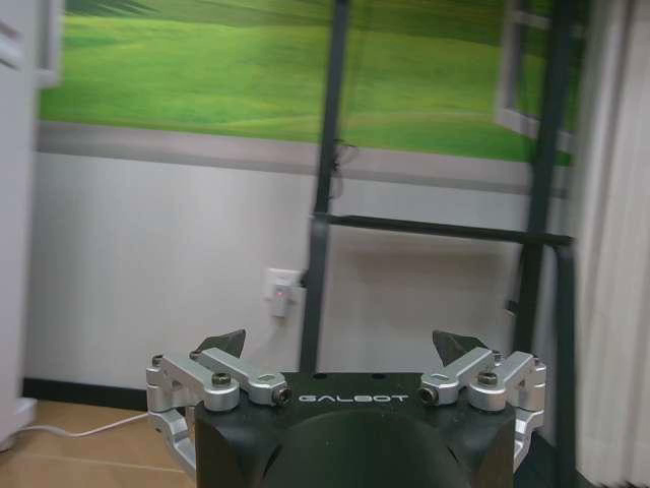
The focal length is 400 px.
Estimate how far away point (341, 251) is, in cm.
106.8
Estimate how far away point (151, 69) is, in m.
1.048
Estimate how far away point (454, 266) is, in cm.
106.2
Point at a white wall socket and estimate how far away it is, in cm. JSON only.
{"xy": [276, 277], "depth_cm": 106.6}
